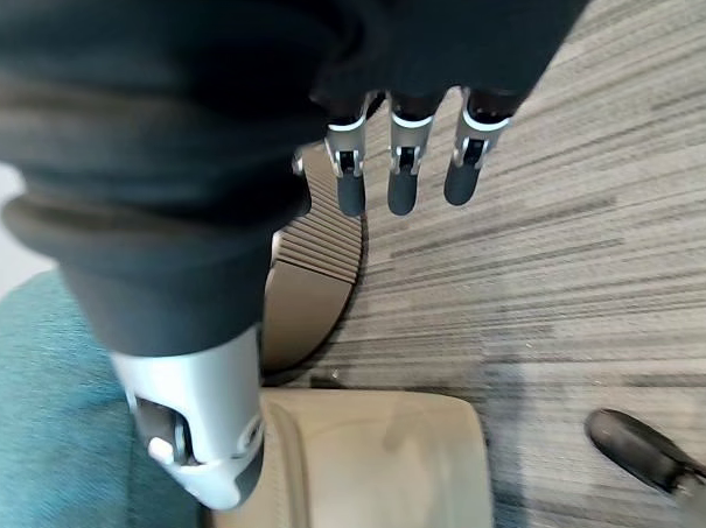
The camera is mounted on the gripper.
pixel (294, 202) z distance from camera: 2.4 inches
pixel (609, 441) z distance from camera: 19.8 inches
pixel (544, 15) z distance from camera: 2.4 inches
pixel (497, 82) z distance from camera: 3.1 inches
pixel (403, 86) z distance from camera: 3.0 inches
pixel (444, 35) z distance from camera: 2.5 inches
